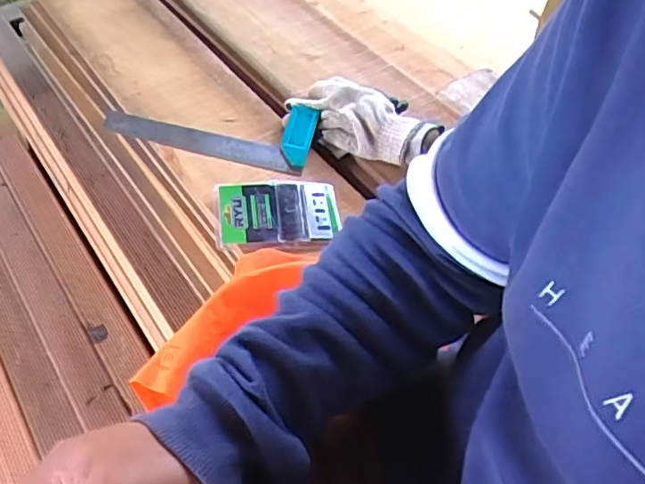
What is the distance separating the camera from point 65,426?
0.81 m

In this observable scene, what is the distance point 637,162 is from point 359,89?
603 millimetres

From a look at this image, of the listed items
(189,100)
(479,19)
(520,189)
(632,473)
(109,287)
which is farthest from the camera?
(479,19)

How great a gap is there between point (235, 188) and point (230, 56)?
0.33 metres

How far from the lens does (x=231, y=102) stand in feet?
2.82

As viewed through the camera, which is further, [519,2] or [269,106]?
[519,2]

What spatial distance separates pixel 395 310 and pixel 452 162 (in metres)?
0.10

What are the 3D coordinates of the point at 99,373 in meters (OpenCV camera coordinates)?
(-0.356, 0.210, 0.868)

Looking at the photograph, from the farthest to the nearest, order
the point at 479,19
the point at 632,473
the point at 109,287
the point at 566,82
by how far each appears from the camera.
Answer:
the point at 479,19 → the point at 109,287 → the point at 566,82 → the point at 632,473

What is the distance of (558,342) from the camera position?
26.4 centimetres

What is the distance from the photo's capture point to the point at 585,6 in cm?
24.8

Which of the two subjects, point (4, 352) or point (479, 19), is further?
point (479, 19)

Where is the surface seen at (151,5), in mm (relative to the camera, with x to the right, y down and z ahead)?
(-340, -472, 1077)

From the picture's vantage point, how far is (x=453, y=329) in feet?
1.31

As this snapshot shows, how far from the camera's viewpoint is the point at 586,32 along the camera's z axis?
248 mm

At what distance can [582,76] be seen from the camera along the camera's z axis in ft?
0.82

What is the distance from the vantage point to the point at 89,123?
98.9 cm

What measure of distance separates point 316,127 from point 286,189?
0.408ft

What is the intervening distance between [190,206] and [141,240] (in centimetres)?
16.5

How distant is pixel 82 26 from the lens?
0.97 meters

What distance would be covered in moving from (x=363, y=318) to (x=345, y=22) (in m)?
0.81

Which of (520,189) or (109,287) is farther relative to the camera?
(109,287)

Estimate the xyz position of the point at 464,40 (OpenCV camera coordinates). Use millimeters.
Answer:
(296, -434, 1277)
